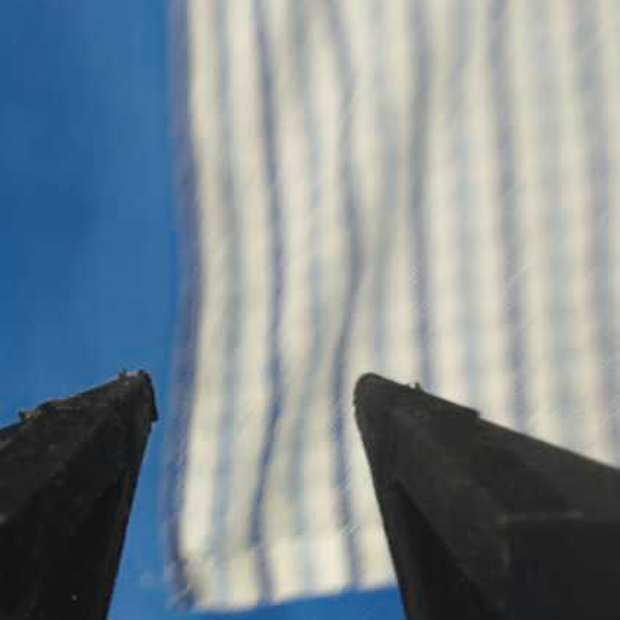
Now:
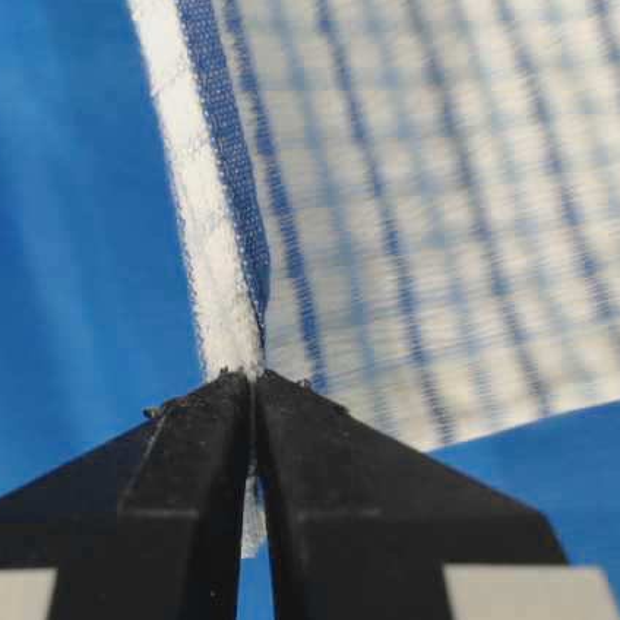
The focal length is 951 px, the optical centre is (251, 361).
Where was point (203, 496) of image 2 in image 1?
on the gripper
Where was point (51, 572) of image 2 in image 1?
on the gripper
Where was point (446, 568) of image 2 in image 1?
on the gripper
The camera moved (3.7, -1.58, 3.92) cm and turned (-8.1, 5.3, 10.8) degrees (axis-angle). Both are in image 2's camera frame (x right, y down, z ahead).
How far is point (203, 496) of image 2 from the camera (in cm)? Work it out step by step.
In image 1: it moves with the camera, so can't triangulate
Estimated depth ≈ 9.4 cm
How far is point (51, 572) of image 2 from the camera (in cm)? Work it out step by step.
In image 1: it moves with the camera, so can't triangulate
Estimated depth ≈ 7.9 cm
